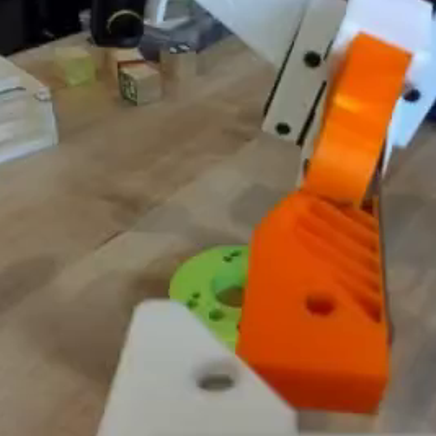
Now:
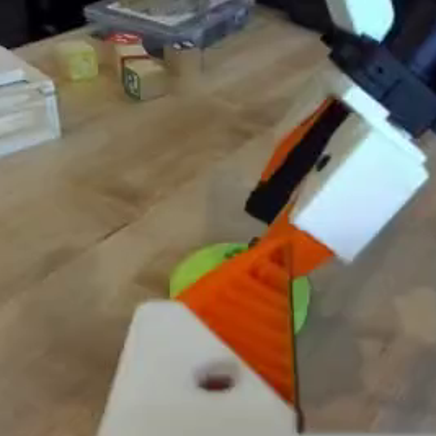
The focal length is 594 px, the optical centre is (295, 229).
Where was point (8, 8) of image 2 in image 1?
[7, 15]
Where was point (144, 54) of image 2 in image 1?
[140, 59]
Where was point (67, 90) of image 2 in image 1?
[64, 96]
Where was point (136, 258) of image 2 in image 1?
[135, 263]
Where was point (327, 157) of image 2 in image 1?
moved
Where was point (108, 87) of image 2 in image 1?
[105, 92]
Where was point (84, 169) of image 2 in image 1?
[81, 174]
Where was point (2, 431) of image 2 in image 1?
out of view
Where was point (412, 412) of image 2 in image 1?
[413, 412]
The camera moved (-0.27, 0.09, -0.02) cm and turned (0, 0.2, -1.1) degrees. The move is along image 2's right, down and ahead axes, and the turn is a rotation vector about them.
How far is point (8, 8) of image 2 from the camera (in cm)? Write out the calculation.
Match in image 1: (7, 15)
Lens distortion: small
Without the rotation = (7, 15) rotated by (0, -0.2, 1.1) degrees = (9, 9)
Shift in x = 9 − 8 = 1 px, too small to triangulate
Depth ≈ 308.5 cm
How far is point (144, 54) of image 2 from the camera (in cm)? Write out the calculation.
Match in image 1: (140, 59)
Lens distortion: small
Without the rotation = (140, 59) rotated by (0, -0.2, 1.1) degrees = (141, 56)
Shift in x = 141 − 144 = -3 px, too small to triangulate
Depth ≈ 61.5 cm
